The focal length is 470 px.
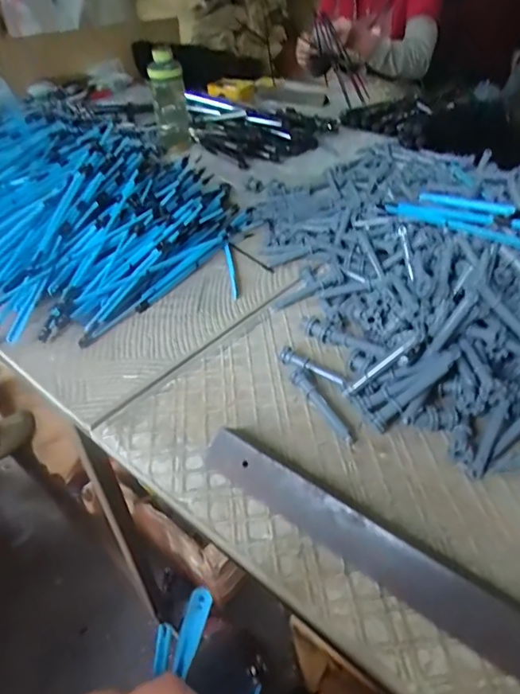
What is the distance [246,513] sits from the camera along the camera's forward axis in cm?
38.1

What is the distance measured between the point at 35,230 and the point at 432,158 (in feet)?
2.397

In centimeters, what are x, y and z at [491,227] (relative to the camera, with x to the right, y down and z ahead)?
(27.1, -14.0, 54.8)

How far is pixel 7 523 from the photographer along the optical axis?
3.983 ft

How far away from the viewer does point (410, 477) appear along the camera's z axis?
40.0 centimetres

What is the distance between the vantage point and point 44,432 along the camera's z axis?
120.5 centimetres

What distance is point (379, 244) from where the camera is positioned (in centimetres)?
62.0

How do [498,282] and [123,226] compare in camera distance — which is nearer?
[498,282]

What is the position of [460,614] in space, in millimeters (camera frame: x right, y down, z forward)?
(135, 179, 316)

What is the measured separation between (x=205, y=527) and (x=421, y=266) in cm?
35.8

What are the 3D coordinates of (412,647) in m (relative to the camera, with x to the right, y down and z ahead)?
(0.100, 0.196, 0.307)

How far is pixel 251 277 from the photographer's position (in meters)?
0.658

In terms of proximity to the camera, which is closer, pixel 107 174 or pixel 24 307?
pixel 24 307

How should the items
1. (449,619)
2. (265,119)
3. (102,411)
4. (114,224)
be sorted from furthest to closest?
(265,119)
(114,224)
(102,411)
(449,619)

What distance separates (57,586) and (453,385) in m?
1.035

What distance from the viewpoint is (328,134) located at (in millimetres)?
1068

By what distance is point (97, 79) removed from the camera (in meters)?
1.310

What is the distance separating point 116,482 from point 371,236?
0.758 metres

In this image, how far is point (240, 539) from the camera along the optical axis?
14.43 inches

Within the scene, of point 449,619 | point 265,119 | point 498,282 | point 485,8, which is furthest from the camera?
point 485,8

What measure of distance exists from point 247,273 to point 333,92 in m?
1.009

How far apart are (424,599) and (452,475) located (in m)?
0.113
